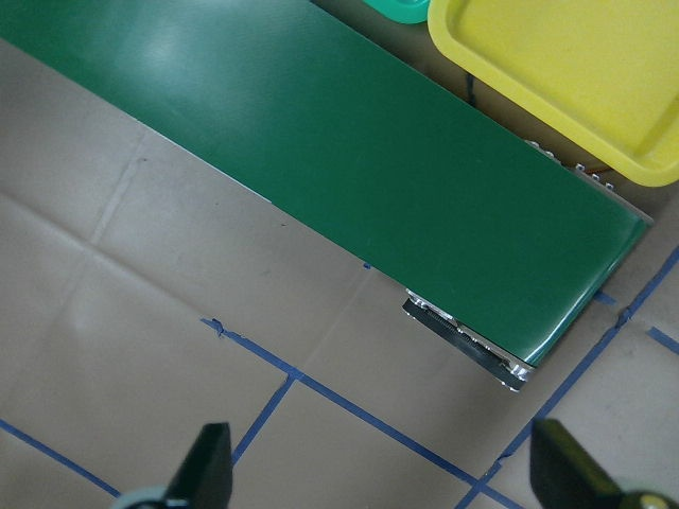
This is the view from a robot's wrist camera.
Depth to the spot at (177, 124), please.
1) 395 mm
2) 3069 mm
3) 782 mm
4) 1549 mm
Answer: 1
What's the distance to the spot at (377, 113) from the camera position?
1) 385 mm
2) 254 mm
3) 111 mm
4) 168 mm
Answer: 1
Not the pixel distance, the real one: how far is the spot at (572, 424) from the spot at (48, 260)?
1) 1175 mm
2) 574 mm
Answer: 2
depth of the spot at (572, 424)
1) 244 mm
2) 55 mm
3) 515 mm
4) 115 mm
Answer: 3
